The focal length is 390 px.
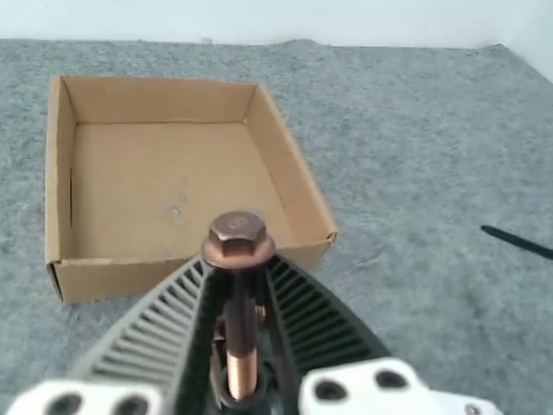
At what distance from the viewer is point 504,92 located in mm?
465

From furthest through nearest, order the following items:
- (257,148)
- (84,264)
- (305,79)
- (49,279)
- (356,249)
1. (305,79)
2. (257,148)
3. (356,249)
4. (49,279)
5. (84,264)

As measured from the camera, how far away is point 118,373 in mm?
73

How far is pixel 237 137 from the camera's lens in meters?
0.323

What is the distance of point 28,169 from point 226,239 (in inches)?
8.91

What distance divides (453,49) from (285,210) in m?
0.397

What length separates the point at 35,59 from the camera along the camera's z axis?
13.75 inches

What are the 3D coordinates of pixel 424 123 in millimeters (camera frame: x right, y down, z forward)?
(147, -85, 384)

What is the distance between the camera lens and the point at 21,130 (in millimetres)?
285

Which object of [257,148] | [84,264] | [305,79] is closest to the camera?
[84,264]

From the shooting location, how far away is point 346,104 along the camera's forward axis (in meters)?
0.386

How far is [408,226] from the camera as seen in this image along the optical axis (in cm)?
27.5

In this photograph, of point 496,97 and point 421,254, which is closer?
point 421,254

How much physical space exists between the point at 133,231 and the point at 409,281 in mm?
176

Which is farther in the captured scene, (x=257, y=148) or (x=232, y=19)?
(x=232, y=19)

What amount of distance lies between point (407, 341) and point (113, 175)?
216 mm

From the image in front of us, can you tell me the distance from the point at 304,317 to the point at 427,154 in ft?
0.974

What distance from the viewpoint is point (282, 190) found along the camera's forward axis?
0.285m

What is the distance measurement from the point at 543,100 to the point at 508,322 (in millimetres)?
350

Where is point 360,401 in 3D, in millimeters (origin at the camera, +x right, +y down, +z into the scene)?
(14, 32, 65)

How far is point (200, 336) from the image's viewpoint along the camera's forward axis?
8.4 cm

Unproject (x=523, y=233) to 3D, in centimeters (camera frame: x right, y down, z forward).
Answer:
(18.6, 1.7, 29.4)

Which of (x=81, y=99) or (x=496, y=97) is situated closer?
(x=81, y=99)
